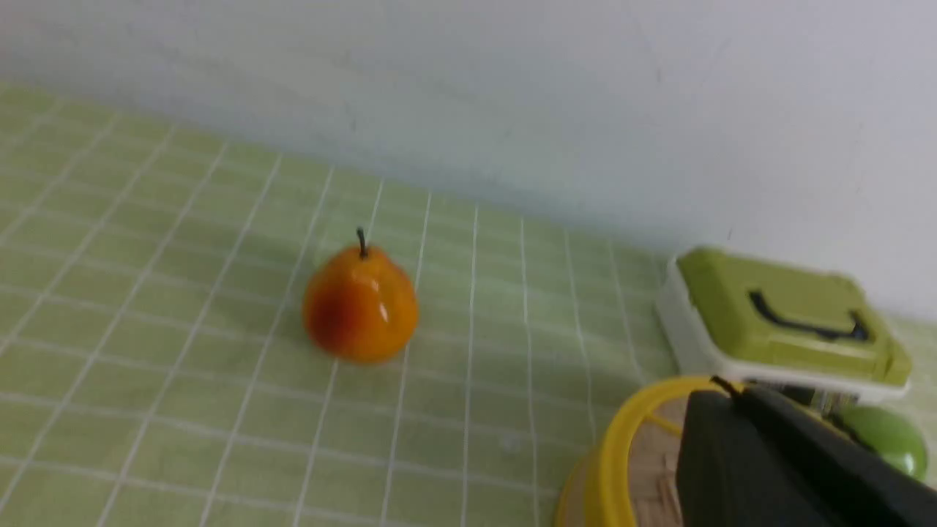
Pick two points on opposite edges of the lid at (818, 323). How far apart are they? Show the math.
Real span ≈ 16.7 cm
Opposite edges: (690, 296), (895, 339)
Span in the image = √((895 - 690)² + (339 - 296)²) = 209 px
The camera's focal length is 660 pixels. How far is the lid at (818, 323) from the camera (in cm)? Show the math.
Depth = focal length · real span / span in the image = 660 · 16.7 / 209 = 52.7 cm
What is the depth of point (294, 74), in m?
0.593
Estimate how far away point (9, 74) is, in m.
0.600
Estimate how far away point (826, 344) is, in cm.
49.9
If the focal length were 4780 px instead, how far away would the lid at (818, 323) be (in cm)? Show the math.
Depth = focal length · real span / span in the image = 4780 · 16.7 / 209 = 381.9 cm
